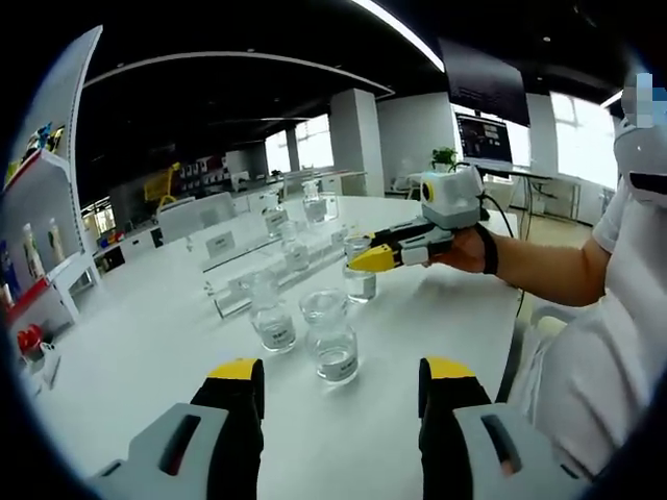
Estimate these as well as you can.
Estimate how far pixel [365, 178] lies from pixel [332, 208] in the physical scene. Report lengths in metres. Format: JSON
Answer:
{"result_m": 3.88}
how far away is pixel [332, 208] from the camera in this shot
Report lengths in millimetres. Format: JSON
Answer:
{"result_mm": 512}
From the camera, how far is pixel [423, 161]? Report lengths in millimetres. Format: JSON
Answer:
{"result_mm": 4368}
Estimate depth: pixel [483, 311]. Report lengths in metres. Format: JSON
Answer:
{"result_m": 0.24}
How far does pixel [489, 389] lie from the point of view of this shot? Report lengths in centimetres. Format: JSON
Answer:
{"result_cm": 14}
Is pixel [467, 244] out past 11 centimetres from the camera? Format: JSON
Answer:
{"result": true}
